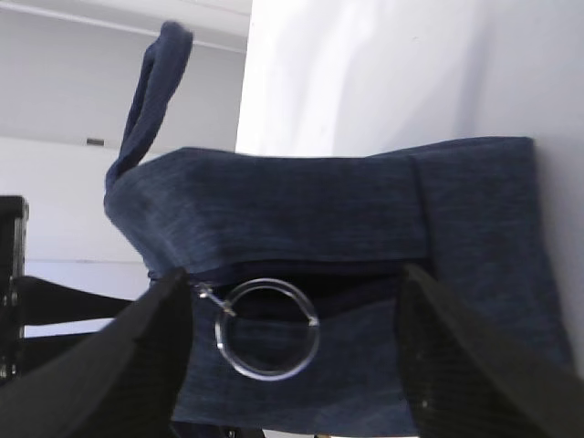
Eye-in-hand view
[INFO] point 28,67 distance from lens: 205 centimetres
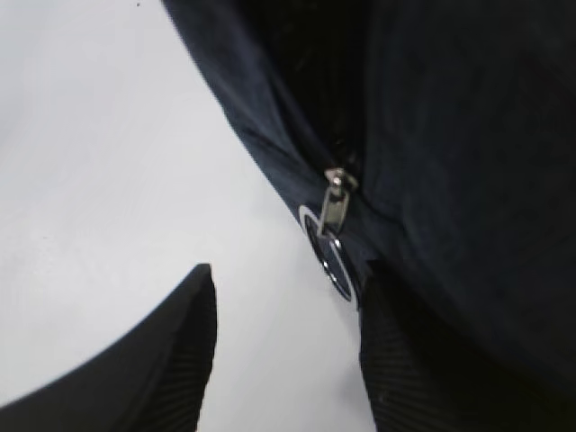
[INFO] point 40,271 distance from lens: 21 centimetres
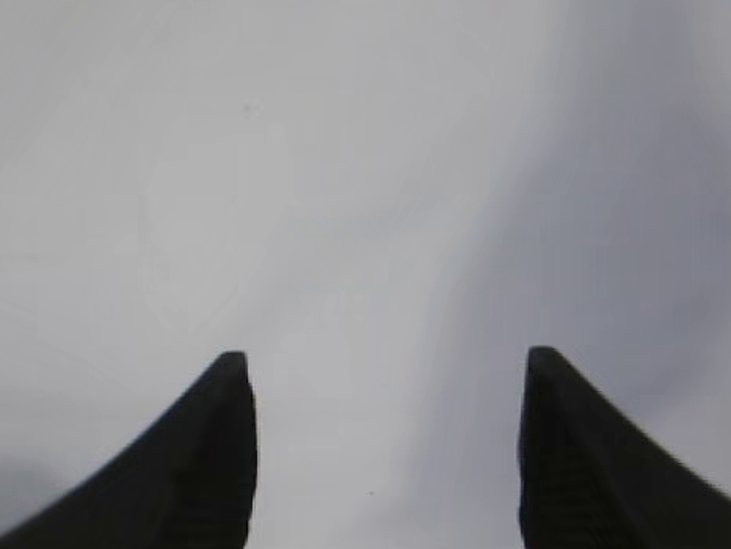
[INFO] point 607,165 distance from lens: 37 centimetres
